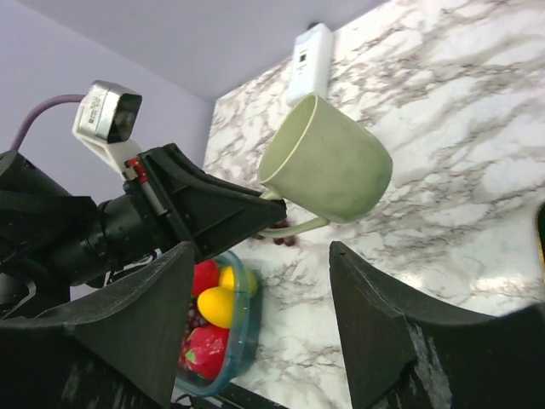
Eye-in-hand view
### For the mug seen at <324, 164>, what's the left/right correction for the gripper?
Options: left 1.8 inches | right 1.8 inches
right 1.8 inches

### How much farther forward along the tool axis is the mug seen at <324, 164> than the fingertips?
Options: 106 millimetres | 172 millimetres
106 millimetres

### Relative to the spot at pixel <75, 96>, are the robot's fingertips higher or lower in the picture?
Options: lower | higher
lower

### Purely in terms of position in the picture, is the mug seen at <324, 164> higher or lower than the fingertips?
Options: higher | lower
higher

